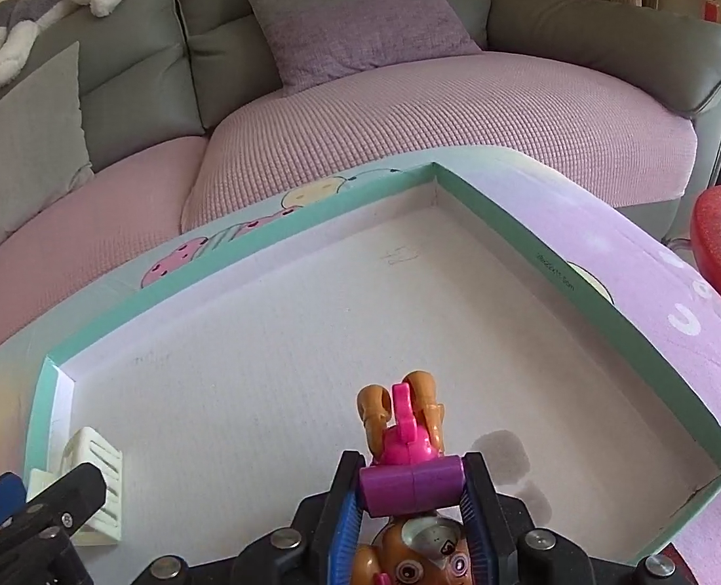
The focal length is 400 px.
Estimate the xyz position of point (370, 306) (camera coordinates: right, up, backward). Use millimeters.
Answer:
(5, -7, -204)

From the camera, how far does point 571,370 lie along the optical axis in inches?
5.96

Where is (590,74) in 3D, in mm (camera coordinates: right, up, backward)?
(380, 405, -549)

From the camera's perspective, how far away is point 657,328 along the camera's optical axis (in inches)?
6.04

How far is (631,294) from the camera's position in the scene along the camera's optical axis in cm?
17.3

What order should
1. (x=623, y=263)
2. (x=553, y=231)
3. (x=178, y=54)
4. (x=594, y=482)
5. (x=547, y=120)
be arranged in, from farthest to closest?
(x=178, y=54) → (x=547, y=120) → (x=553, y=231) → (x=623, y=263) → (x=594, y=482)

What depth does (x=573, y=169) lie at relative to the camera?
447 millimetres

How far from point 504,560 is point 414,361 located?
0.114 m

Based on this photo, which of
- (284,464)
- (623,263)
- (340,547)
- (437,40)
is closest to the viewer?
(340,547)

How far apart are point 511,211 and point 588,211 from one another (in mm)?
56

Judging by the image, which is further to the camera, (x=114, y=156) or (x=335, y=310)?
(x=114, y=156)

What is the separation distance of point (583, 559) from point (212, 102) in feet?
3.156

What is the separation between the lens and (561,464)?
0.124 meters

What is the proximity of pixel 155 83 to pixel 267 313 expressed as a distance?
2.740ft

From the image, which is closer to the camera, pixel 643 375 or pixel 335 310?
pixel 643 375

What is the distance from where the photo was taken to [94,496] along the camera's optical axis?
118mm

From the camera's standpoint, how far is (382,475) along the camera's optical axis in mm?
94

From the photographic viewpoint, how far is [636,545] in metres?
0.094

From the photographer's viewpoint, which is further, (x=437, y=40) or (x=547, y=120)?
(x=437, y=40)

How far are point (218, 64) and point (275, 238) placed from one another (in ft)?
2.473

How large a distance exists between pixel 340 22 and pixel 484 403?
0.755 m

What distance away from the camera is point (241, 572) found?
2.42 inches

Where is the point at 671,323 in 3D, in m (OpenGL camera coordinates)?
(0.151, -0.009, -0.154)
